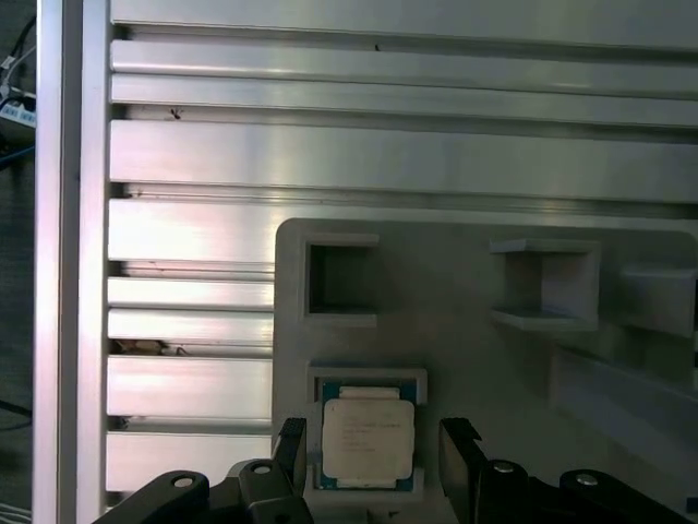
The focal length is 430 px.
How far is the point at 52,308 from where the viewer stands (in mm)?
215

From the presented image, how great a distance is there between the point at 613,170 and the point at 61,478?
326mm

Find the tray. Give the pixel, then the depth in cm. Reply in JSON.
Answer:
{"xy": [458, 361], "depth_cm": 21.8}

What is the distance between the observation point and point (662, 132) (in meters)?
0.226

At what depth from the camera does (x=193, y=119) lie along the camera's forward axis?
220mm

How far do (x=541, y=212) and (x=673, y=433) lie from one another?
11.8 centimetres

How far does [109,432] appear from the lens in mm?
220

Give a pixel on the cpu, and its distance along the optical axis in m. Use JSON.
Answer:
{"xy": [368, 442], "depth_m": 0.202}

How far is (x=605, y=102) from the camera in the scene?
0.223 m

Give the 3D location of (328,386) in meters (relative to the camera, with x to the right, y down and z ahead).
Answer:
(-0.009, 0.056, 0.203)

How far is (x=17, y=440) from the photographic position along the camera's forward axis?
103.7 centimetres

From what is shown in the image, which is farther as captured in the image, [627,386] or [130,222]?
[130,222]

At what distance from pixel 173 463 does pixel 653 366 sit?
254mm

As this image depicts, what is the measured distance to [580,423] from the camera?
222 mm

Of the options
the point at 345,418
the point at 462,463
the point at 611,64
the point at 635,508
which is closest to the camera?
the point at 635,508

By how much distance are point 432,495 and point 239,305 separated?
13.9 centimetres

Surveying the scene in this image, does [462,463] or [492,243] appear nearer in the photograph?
[462,463]

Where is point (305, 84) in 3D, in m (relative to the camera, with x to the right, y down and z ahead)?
(-0.021, -0.093, 0.219)

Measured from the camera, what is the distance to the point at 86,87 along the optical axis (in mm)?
215
